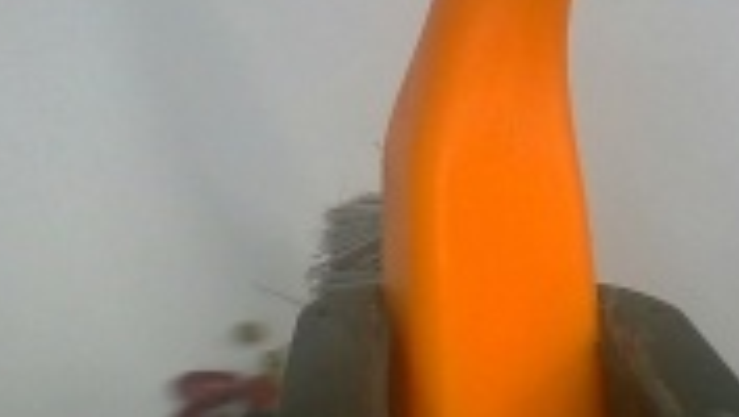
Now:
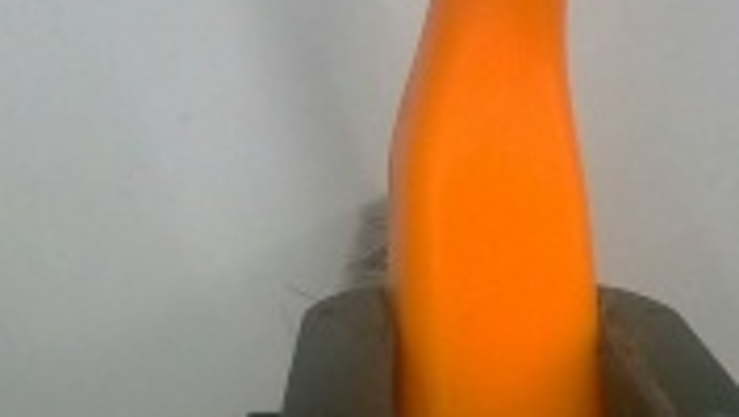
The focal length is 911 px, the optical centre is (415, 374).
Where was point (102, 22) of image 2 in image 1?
[1, 193]
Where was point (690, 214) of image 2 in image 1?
hidden
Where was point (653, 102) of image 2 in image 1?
hidden
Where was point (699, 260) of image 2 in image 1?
hidden
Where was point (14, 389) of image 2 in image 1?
out of view
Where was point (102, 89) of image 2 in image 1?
[7, 253]
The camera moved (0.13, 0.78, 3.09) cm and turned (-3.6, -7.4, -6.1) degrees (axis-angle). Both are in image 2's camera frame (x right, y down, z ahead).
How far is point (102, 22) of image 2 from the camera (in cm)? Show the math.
Match in image 1: (1, 193)
Lens distortion: small
Without the rotation = (1, 193) rotated by (3.6, 7.4, 6.1) degrees = (154, 107)
Parallax in y = 107 - 22 = 85 px
Pixels from centre = 107 - 374 = -267 px
Depth = (focal length * move down - pixels from centre * move ahead) / parallax = (911 * 0.78 - (-267) * 3.09) / 85 = (710.58 - (-825.03)) / 85 = 1535.61 / 85 = 18.1 cm
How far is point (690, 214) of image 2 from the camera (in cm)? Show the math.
Match in image 1: hidden, so can't triangulate
Estimated depth ≈ 17.6 cm
